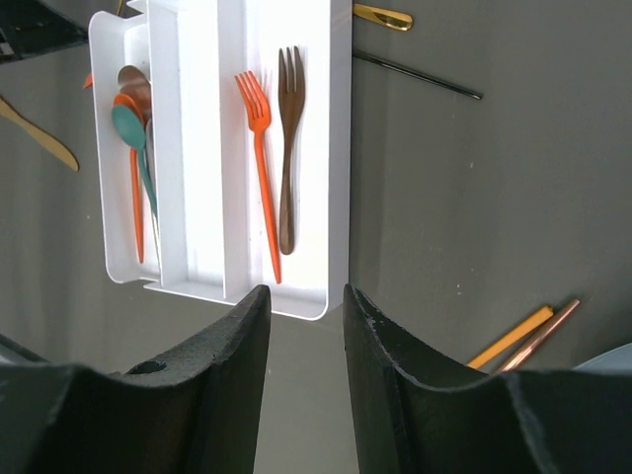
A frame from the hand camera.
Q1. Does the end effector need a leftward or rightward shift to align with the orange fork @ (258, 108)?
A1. Left.

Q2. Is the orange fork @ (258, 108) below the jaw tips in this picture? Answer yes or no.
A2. No.

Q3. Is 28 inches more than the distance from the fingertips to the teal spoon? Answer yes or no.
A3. Yes.

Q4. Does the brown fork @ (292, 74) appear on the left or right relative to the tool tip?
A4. Left.

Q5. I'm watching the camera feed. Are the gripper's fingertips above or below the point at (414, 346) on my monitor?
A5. Above.

